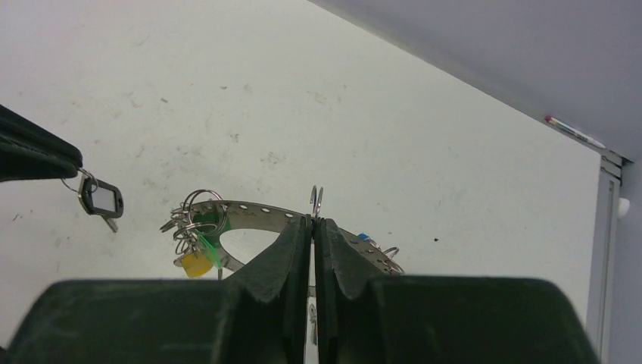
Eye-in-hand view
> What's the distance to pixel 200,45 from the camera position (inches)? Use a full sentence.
The distance from the camera to pixel 200,45 is 22.3 inches.
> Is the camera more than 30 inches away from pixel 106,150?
no
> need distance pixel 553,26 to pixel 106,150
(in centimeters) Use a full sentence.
A straight line from pixel 553,26 to pixel 106,150 would be 71.7 centimeters long.
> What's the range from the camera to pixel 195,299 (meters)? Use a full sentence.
In camera coordinates, pixel 195,299 has a depth of 0.033 meters.
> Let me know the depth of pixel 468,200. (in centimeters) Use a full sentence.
The z-distance from the camera to pixel 468,200 is 52.5 centimeters.
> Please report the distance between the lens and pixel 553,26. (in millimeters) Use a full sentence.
The camera sees pixel 553,26 at a depth of 533 millimeters.
